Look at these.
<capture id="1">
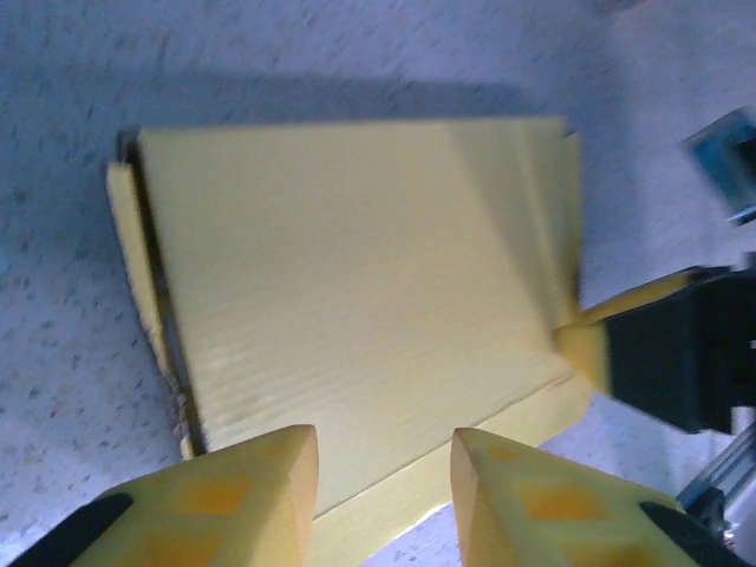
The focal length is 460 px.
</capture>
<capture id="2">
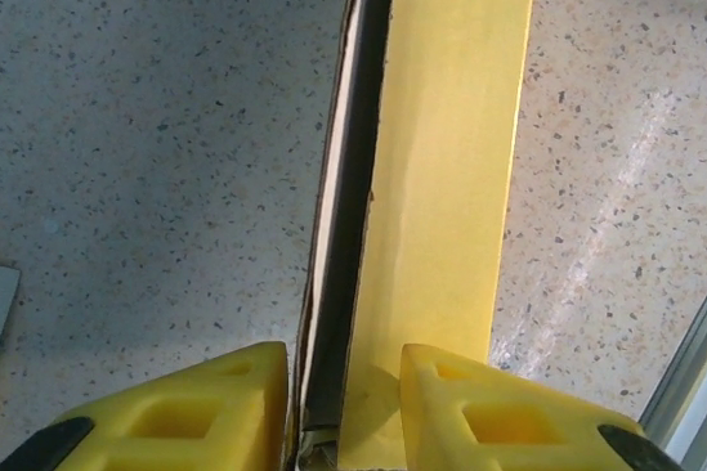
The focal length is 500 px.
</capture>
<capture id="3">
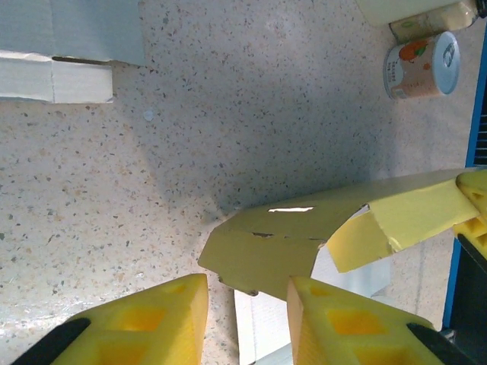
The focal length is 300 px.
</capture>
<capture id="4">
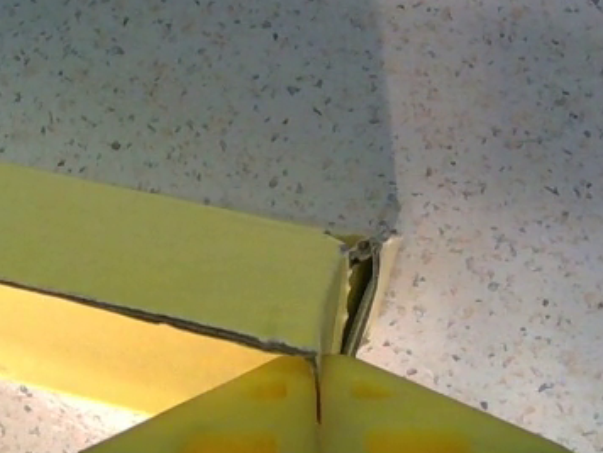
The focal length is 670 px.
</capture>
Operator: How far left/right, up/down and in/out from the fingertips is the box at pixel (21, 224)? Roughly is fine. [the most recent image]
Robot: Left 2 inches, up 1 inch and forward 1 inch.
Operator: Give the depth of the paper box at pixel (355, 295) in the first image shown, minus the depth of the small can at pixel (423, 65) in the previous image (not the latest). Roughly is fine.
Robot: -7 inches.
